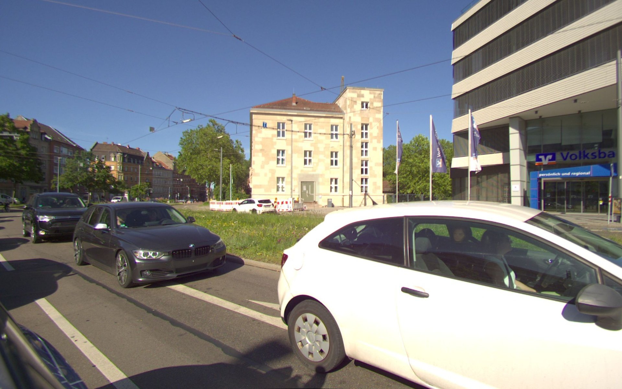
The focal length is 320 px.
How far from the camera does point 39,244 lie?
10.6 m

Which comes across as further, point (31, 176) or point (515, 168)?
point (31, 176)

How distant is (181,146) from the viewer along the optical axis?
64058mm

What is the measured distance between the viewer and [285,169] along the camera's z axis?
4224 cm

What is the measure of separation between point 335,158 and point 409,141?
102 ft

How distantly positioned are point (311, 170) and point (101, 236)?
37.1 metres

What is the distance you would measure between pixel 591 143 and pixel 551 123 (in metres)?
3.33

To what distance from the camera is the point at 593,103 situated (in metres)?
24.4

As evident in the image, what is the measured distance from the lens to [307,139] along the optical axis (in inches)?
1694

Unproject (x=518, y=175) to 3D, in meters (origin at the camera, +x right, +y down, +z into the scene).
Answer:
(18.60, -1.52, 28.29)

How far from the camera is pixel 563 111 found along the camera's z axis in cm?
2668

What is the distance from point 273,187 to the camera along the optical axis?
41919 millimetres

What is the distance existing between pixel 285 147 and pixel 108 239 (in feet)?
121

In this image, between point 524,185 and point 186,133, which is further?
point 186,133

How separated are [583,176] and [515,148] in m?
5.24

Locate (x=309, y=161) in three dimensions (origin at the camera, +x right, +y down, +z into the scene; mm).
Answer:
(457, -4256, 44667)

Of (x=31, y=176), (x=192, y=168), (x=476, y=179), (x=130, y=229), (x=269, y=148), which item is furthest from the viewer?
(x=192, y=168)

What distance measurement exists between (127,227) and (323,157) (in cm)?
3705

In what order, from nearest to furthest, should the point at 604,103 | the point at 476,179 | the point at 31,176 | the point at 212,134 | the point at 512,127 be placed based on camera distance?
the point at 604,103
the point at 512,127
the point at 476,179
the point at 31,176
the point at 212,134

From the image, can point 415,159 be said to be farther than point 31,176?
Yes

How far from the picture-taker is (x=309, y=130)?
44861 mm

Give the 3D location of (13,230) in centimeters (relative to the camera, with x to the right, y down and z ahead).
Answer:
(-1400, 175, 1546)

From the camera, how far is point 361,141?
42656 mm
